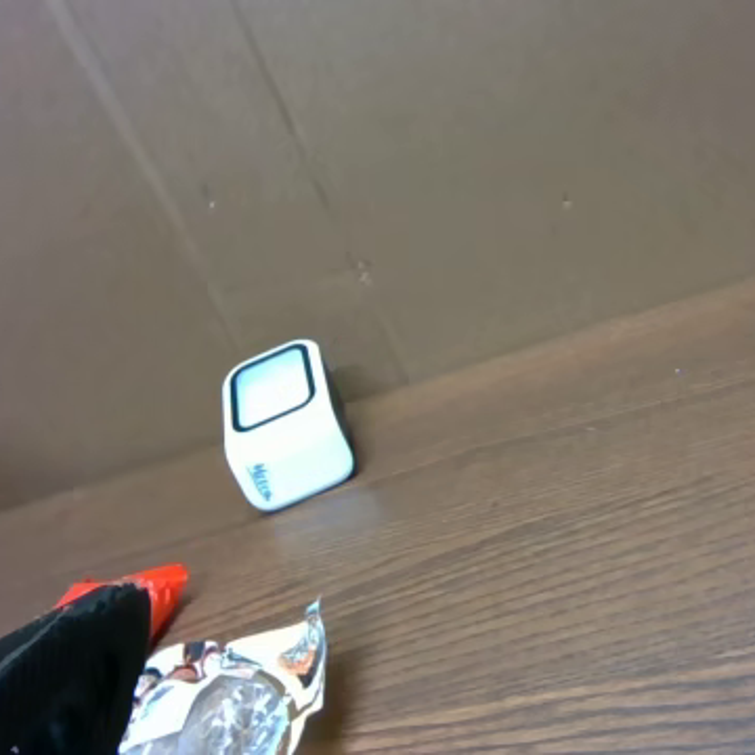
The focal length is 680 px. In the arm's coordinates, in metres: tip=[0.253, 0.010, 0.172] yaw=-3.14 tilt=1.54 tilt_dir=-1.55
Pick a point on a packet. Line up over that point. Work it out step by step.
Packet: pixel (227, 701)
Where the gripper would land: below the image
Offset right in the image ≈ -0.182 m
Offset up in the image ≈ 0.146 m
Image right, in the arm's axes = (cos(yaw), sin(yaw)) = (cos(-3.14), sin(-3.14)) = (-1.000, -0.002)
Image up, in the arm's axes = (-sin(yaw), cos(yaw)) = (0.002, -1.000)
Move = offset right × image right + offset up × image up = -0.182 × (-1.000, -0.002) + 0.146 × (0.002, -1.000) = (0.182, -0.146) m
Target = tip + move = (0.253, 0.010) + (0.182, -0.146) = (0.435, -0.136) m
Length of the move = √(0.182² + (-0.146)²) = 0.233 m
Lined up already (within 0.02 m)? 0.233 ≥ 0.02, so no
